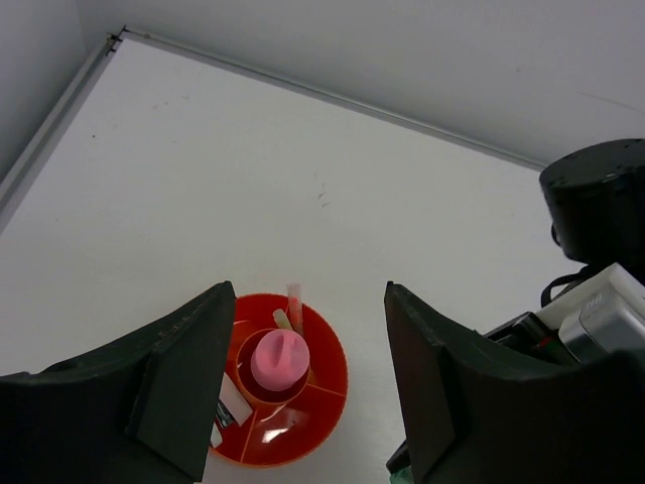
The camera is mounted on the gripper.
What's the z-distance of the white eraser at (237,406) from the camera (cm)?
The white eraser at (237,406) is at a depth of 31.0 cm.
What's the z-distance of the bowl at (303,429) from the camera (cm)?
The bowl at (303,429) is at a depth of 36.2 cm.
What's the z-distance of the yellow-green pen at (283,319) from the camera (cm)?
The yellow-green pen at (283,319) is at a depth of 35.0 cm.
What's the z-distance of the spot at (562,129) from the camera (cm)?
The spot at (562,129) is at a depth of 81.8 cm.
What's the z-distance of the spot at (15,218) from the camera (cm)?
The spot at (15,218) is at a depth of 43.1 cm.
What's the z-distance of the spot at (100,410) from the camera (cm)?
The spot at (100,410) is at a depth of 6.3 cm.
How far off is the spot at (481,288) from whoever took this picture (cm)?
Looking through the camera, the spot at (481,288) is about 58.5 cm away.
